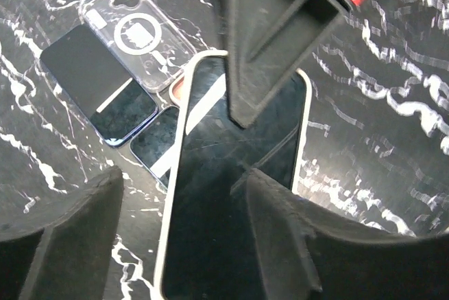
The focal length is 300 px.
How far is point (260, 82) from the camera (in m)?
0.165
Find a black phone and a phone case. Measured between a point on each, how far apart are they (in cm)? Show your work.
Black phone: pixel (114, 102), depth: about 33.1 cm
Phone case: pixel (138, 32), depth: about 35.8 cm
Gap in the image plane: about 9.1 cm
Depth gap = 35.8 - 33.1 = 2.7 cm
Total distance = sqrt(gap in the image plane^2 + depth gap^2) = sqrt(9.1^2 + 2.7^2) = 9.5 cm
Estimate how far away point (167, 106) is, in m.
0.339
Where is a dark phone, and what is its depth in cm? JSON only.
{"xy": [152, 142], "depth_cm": 32.0}
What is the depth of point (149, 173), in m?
0.320
